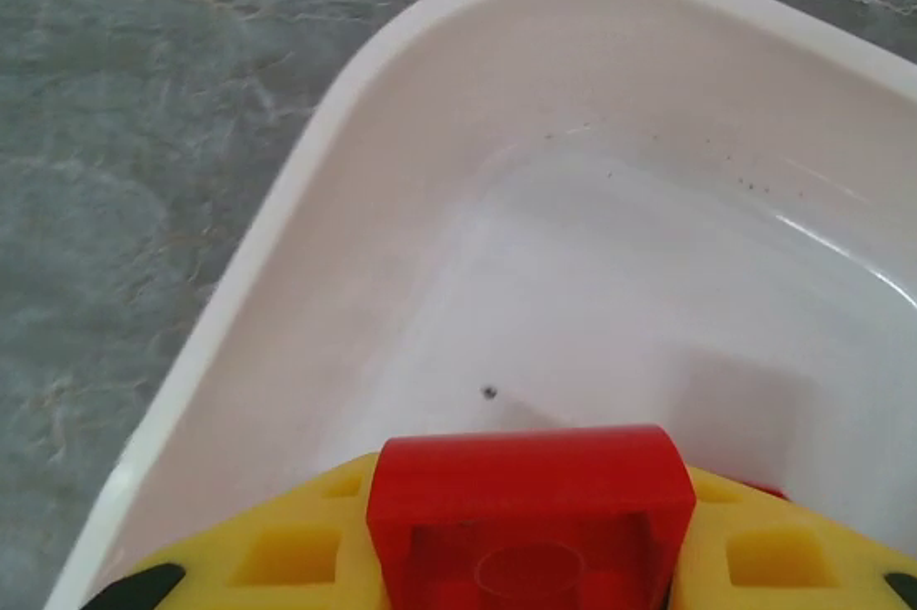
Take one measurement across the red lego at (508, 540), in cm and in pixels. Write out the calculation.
Actual span ≈ 3.1 cm
Endpoints: (373, 540), (682, 540)
Span in pixels = 682 - 373 = 309 px
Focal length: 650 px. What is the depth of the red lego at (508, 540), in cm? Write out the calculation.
Depth = focal length · actual span / span in pixels = 650 · 3.1 / 309 = 6.5 cm
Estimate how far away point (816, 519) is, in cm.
7.2
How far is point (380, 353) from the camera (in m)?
0.16
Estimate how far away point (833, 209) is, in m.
0.14
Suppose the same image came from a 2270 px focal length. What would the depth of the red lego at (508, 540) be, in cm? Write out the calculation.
Depth = focal length · actual span / span in pixels = 2270 · 3.1 / 309 = 22.8 cm
